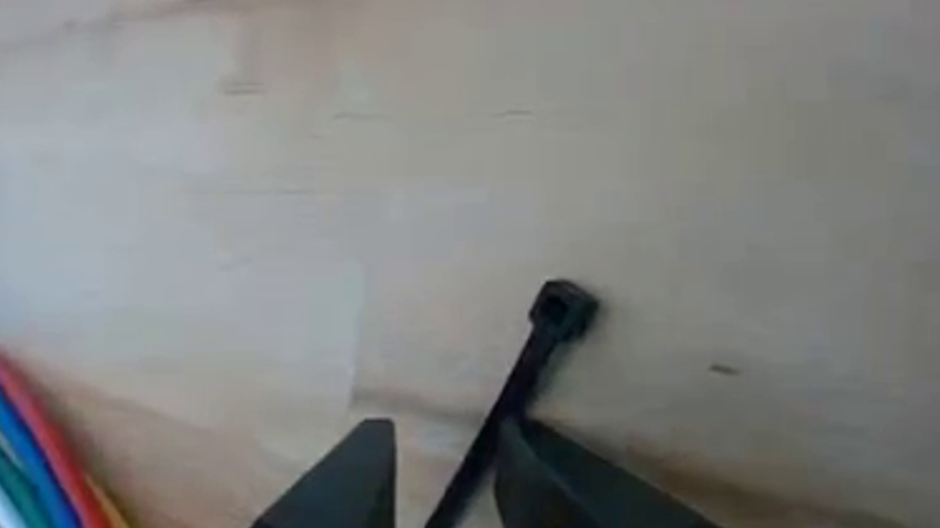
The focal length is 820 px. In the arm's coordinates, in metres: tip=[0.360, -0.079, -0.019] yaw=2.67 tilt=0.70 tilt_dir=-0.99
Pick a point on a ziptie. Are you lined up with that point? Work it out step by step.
Ziptie: at (491, 436)
Where the gripper would land, going straight down: (465, 463)
Gap right in the image ≈ 0.011 m
Gap up in the image ≈ 0.005 m
Image right, in the arm's axes = (cos(yaw), sin(yaw)) = (cos(2.67), sin(2.67)) = (-0.891, 0.454)
Image up, in the arm's axes = (-sin(yaw), cos(yaw)) = (-0.454, -0.891)
Move = gap right × image right + gap up × image up = 0.011 × (-0.891, 0.454) + 0.005 × (-0.454, -0.891) = (-0.012, 0.001) m
New position = tip + move = (0.360, -0.079) + (-0.012, 0.001) = (0.348, -0.078) m
Length of the move = √((-0.012)² + 0.001²) = 0.012 m
Lined up (within 0.02 m)? 0.012 < 0.02, so yes
